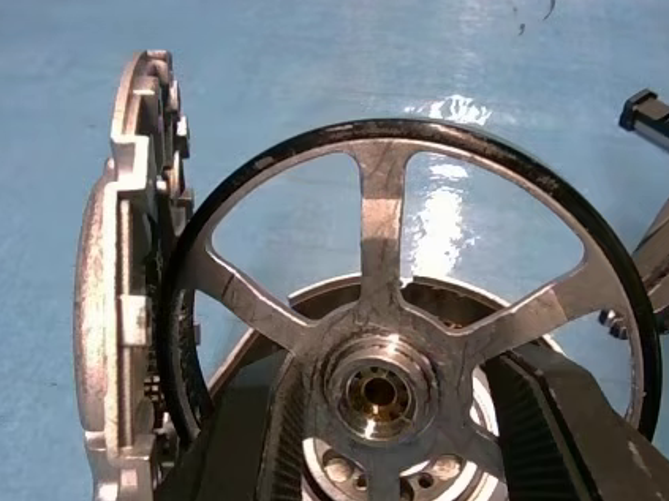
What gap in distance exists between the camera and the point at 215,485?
6.5 cm

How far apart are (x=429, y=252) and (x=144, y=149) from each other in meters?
0.147

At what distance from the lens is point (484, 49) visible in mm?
318

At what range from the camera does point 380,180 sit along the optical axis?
9.0cm

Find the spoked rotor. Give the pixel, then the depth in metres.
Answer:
[383,236], 0.092 metres

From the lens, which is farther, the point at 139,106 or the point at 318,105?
the point at 318,105

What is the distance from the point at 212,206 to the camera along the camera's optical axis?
0.318ft

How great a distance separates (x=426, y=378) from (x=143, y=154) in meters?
0.054

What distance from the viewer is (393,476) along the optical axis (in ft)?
0.326

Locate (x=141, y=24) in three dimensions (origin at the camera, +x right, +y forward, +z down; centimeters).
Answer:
(-10.5, 34.5, -12.3)

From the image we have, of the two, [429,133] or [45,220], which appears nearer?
[429,133]

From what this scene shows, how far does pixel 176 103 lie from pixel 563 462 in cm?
8.2

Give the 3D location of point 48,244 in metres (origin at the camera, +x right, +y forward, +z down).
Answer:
(-0.108, 0.236, -0.002)

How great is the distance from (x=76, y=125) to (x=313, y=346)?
0.757ft

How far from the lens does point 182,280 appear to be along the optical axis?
0.323ft

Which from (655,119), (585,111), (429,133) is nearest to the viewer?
(429,133)

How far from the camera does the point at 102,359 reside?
88mm

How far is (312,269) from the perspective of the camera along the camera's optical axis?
0.223 metres
